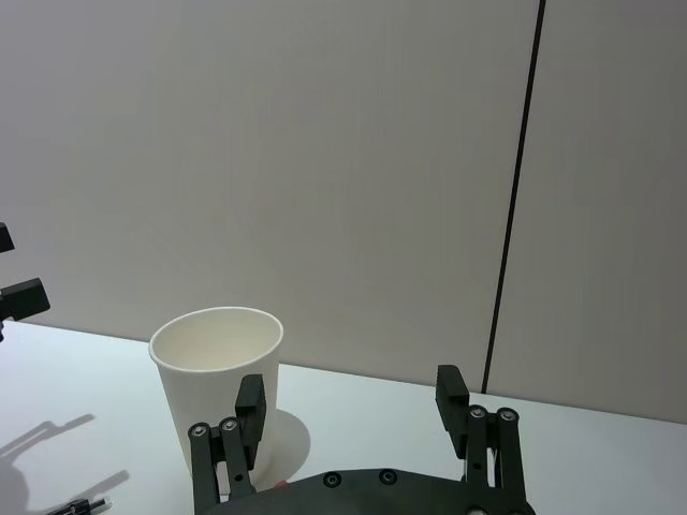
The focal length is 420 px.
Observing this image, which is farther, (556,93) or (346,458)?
(346,458)

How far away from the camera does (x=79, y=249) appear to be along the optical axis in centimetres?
48.4

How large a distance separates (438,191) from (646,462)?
27.7cm

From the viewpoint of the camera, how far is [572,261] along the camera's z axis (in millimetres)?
363

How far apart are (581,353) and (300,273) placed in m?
0.281

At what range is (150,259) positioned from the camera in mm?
467

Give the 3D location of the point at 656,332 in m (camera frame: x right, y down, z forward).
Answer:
(0.278, 0.066, 0.369)

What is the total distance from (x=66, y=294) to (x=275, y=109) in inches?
14.26

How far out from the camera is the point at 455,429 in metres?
0.140

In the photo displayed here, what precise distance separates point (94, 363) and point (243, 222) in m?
0.226

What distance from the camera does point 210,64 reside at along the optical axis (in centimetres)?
36.7

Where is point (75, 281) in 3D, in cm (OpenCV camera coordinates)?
(-32.0, 2.9, 50.5)

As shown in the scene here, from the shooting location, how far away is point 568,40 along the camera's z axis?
0.300 meters

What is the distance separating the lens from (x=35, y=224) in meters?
0.483

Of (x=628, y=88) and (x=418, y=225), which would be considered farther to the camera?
(x=418, y=225)

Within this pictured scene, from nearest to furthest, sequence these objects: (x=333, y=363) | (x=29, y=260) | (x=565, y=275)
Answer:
(x=565, y=275), (x=333, y=363), (x=29, y=260)

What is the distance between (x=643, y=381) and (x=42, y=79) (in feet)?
2.106

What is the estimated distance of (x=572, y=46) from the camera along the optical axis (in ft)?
0.986

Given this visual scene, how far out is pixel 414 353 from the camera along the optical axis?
437mm

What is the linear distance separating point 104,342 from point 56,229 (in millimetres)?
142

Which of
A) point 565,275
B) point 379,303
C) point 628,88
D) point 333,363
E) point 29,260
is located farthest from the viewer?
point 29,260

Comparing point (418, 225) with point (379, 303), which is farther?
point (379, 303)

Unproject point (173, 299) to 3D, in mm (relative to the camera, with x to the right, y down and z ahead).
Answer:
(-192, 48, 482)
